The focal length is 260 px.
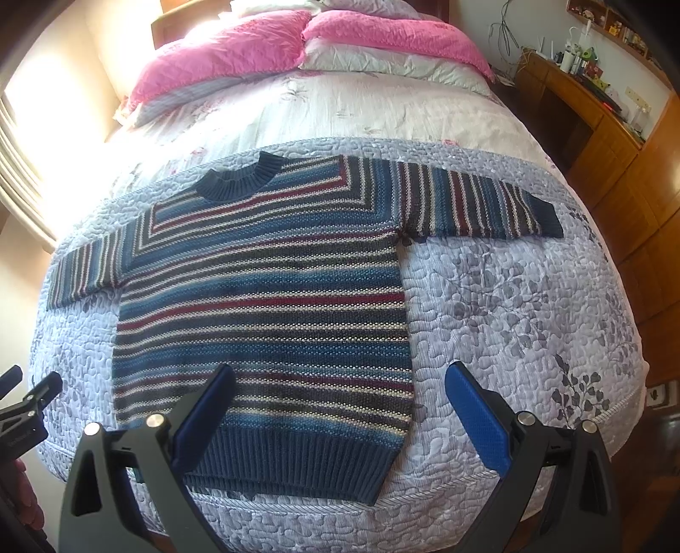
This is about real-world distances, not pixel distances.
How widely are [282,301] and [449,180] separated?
1.212 feet

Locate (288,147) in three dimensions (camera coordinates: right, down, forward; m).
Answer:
(-0.107, -0.294, 0.478)

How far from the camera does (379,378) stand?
0.30 meters

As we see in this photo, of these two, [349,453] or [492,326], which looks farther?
[492,326]

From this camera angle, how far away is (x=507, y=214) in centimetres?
40.5

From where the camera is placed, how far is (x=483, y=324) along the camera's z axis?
1.106 feet

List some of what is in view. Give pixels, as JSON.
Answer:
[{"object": "wooden desk", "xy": [595, 111]}]

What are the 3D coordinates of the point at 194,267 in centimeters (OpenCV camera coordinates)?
(-24.2, -3.6, 38.4)

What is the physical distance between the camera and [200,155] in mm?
496

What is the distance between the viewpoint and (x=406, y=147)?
0.48 metres

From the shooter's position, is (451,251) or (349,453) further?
(451,251)

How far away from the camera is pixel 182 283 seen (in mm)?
371

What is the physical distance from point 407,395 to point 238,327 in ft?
0.78

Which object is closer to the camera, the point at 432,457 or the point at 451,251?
the point at 432,457

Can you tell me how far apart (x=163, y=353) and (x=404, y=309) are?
36.4 centimetres

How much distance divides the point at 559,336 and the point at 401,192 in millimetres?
368

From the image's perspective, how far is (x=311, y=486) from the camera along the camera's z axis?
253mm

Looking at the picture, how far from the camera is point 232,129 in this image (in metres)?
0.51
